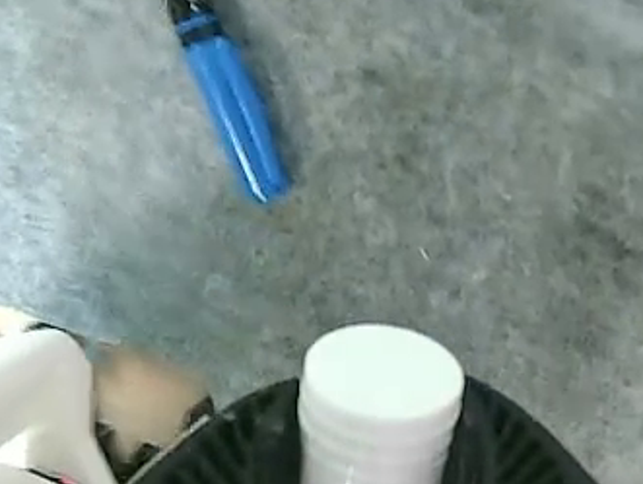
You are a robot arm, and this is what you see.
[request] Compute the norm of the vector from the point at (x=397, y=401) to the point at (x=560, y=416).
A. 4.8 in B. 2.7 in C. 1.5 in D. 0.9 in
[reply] A
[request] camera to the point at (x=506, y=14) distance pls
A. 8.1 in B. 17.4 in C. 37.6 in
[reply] A
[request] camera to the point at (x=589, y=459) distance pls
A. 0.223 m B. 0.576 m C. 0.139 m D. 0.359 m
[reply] A
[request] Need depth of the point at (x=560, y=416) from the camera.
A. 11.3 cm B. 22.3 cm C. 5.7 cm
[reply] B
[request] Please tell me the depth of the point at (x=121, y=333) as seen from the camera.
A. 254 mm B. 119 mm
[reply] A
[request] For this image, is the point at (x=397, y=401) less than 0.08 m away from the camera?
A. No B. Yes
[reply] A
